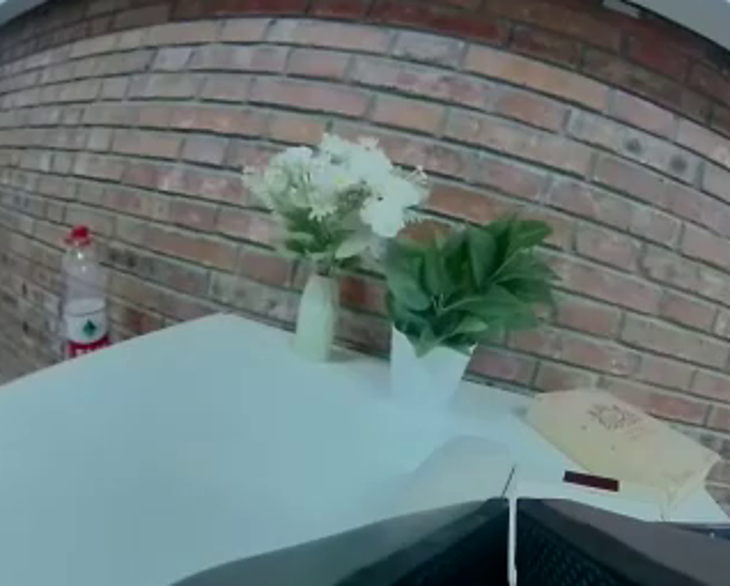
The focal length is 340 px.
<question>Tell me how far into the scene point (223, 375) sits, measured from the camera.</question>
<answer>~18.0 inches.</answer>
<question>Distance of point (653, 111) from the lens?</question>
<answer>~15.7 inches.</answer>
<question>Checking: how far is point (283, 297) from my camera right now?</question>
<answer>~25.4 inches.</answer>
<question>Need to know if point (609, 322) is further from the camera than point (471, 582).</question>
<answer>Yes.</answer>
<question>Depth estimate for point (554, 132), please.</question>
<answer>~18.3 inches.</answer>
